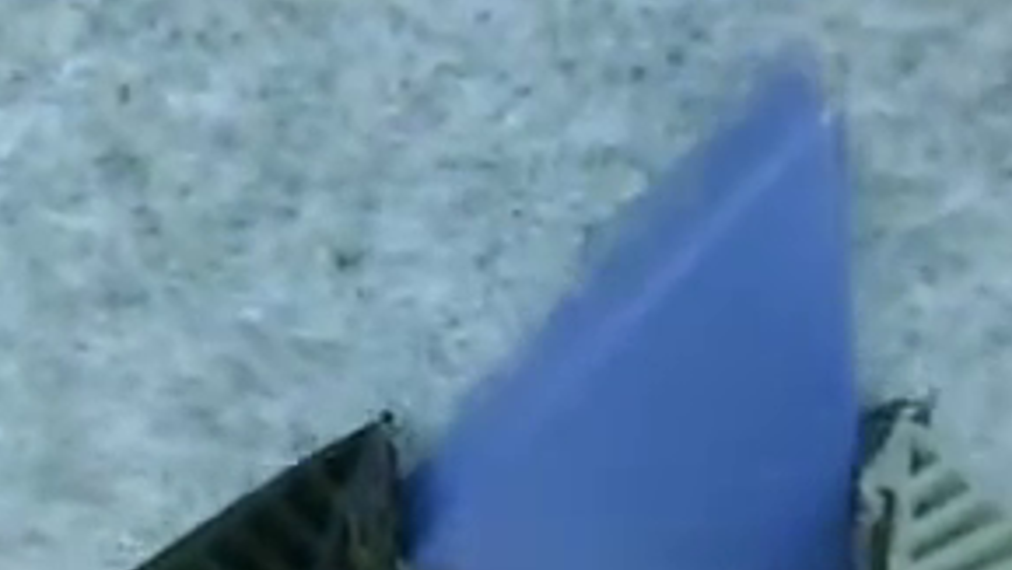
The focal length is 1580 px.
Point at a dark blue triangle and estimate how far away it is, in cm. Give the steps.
Position in the image: (639, 487)
Endpoints: (456, 423), (856, 423)
Size in the image = 856 - 456 = 400 px
Real size ≈ 2.9 cm
Depth = focal length × real size / size in the image = 1580 × 2.9 / 400 = 11.5 cm
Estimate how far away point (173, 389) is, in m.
0.120
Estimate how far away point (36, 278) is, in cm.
11.5
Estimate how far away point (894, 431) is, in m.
0.114
